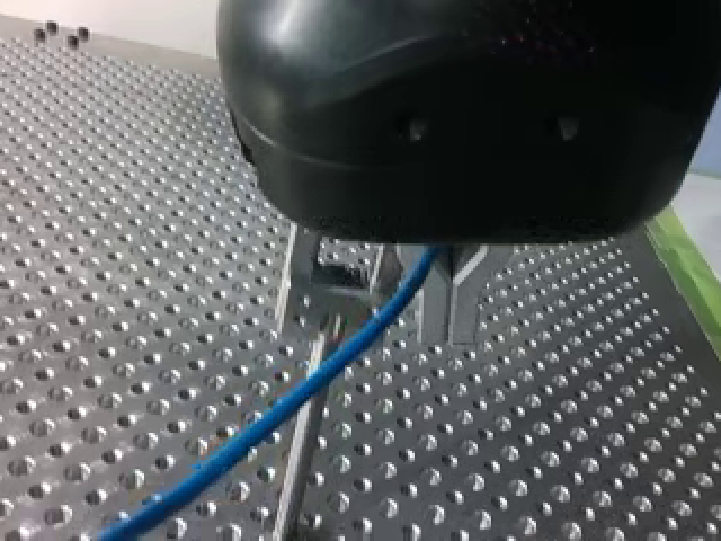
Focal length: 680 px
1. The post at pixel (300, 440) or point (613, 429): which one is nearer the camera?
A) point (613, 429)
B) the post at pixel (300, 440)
B)
